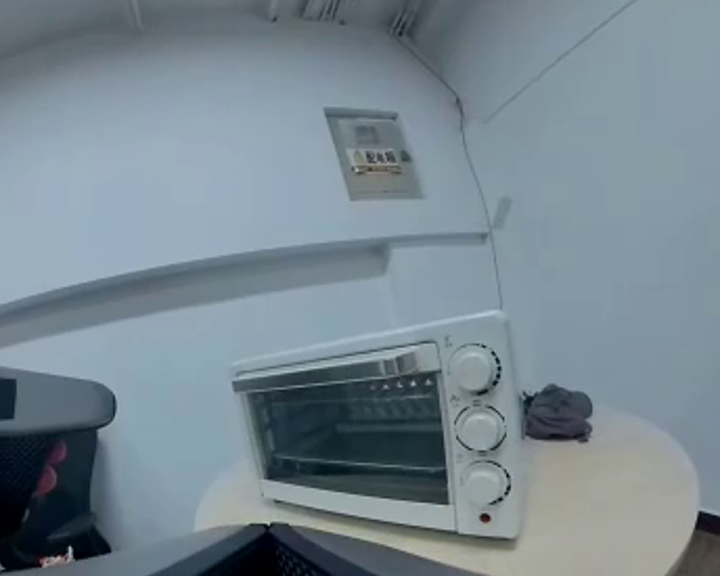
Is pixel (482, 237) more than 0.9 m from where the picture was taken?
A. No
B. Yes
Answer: B. Yes
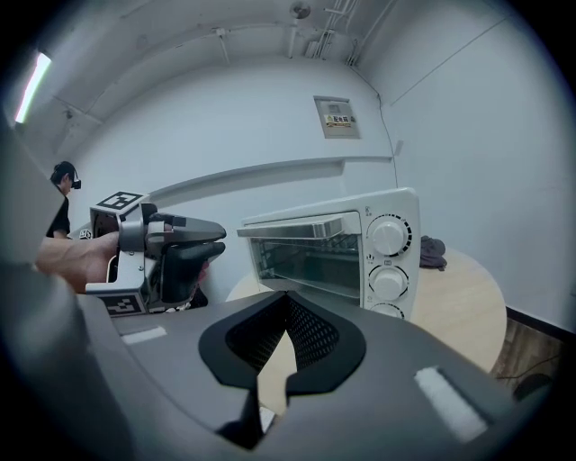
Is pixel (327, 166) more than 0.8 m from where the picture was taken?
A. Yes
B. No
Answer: A. Yes
